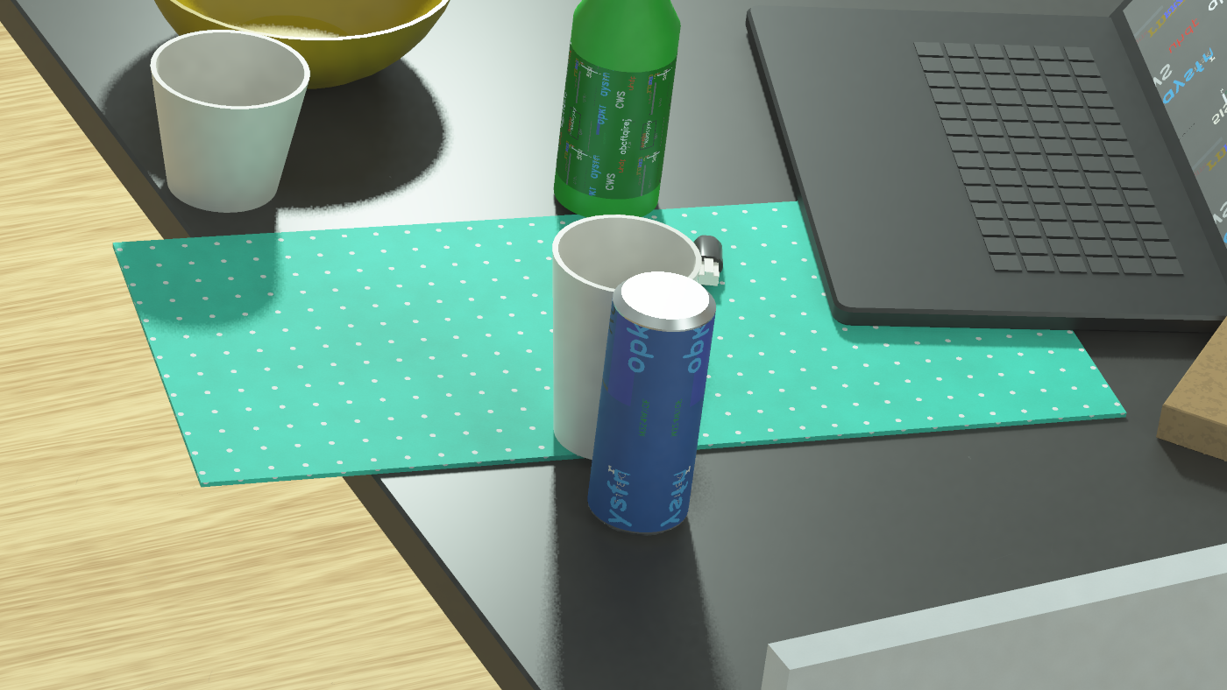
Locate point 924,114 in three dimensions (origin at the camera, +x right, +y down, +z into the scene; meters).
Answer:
(0.186, -0.138, 2.823)

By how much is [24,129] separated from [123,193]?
138mm

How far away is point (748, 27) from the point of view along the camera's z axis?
2903 mm

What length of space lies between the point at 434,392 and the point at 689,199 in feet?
0.894

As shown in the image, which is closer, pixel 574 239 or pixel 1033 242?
pixel 574 239

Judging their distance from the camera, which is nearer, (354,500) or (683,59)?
(683,59)

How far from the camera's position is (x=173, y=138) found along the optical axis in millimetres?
2652

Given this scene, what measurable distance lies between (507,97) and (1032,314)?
0.369m

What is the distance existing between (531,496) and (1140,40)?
2.080ft

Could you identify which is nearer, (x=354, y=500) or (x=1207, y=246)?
(x=1207, y=246)

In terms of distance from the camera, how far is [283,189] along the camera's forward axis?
2.701 m

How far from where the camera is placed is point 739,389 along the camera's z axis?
2.569 meters

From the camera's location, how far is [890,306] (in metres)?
2.635

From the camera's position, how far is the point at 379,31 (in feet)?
9.352

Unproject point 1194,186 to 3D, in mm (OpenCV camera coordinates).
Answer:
(342, -93, 2774)

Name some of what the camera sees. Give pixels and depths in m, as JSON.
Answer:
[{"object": "cup", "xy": [226, 116], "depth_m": 2.624}, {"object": "laptop", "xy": [1008, 163], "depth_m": 2.782}]

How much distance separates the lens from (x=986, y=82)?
9.398ft

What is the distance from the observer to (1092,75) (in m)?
2.885
